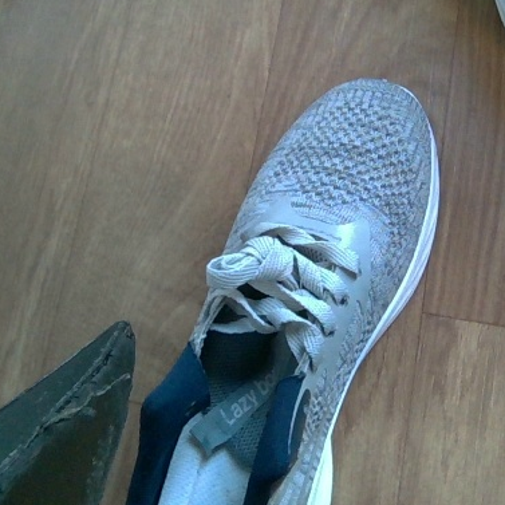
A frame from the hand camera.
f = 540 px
how far in front of the tool tip is the shoe at (322,261), along the approach
In inches, please. A rough figure will do.

It's 4 inches.

